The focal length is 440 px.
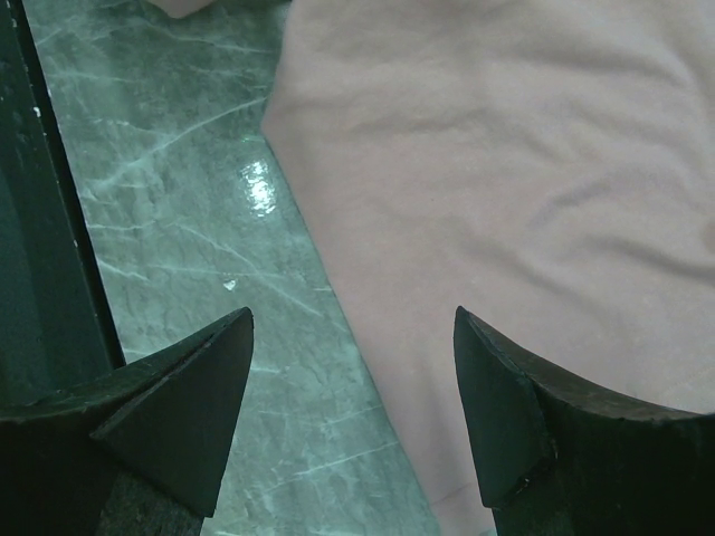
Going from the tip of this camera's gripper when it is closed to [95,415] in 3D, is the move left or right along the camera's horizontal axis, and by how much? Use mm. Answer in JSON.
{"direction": "left", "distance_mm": 35}

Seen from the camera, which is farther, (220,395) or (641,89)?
(641,89)

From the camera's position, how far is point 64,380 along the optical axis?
0.253m

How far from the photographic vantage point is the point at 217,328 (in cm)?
12.2

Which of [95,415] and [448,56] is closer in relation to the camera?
[95,415]

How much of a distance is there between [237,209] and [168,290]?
6.2 cm

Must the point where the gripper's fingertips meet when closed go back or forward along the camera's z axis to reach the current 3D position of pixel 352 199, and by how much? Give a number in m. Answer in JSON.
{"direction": "forward", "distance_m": 0.093}

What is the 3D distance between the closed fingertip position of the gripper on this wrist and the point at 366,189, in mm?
110

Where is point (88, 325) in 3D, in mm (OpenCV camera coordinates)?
(-161, 35, 252)

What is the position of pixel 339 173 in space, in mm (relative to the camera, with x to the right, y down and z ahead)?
(-15, -51, 242)

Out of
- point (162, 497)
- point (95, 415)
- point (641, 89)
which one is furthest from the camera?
point (641, 89)

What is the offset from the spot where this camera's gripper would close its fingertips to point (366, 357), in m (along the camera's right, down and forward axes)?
(0.006, 0.033, 0.095)

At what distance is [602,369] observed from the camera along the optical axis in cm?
23.7

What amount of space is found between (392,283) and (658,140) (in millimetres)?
161

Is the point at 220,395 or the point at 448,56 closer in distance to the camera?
the point at 220,395

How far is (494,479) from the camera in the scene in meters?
0.099

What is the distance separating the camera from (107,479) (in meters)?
0.067

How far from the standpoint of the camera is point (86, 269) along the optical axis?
0.252 meters

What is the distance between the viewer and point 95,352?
0.252 m

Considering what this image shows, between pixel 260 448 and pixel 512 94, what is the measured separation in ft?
0.792

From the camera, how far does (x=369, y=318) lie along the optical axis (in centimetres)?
24.3

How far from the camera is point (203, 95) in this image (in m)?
0.246

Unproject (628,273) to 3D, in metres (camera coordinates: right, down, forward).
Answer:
(0.141, 0.004, 0.235)

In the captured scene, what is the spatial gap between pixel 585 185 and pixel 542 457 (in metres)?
0.200

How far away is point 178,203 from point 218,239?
3.1 centimetres

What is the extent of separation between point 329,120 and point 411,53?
0.058 m

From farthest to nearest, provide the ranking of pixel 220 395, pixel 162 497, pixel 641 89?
pixel 641 89 > pixel 220 395 > pixel 162 497
